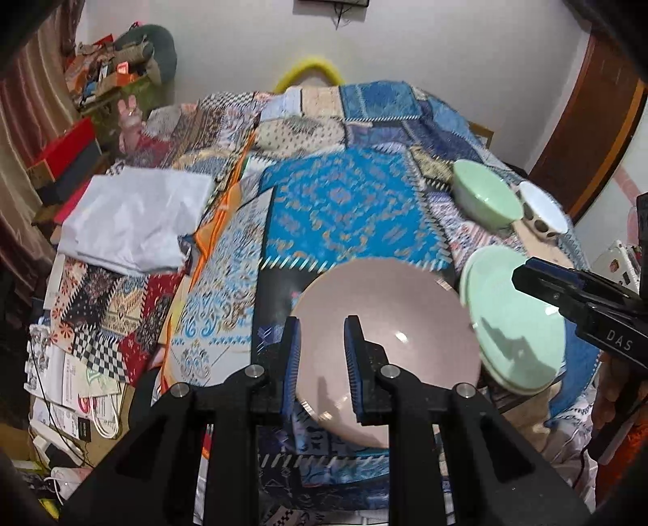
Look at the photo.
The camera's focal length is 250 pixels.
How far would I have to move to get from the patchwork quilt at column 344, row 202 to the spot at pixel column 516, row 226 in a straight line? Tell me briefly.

Close to 31.8 cm.

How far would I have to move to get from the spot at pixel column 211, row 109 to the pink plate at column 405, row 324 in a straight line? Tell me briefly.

Close to 96.9 cm.

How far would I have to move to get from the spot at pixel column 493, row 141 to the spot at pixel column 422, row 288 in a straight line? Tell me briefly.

Close to 218.8 cm.

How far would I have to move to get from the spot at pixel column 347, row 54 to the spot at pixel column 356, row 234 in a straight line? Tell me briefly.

Close to 146.2 cm.

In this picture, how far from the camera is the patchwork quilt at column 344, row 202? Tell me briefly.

Looks like 33.0 cm.

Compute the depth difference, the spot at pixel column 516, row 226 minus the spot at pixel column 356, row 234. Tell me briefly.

4.7 cm farther.

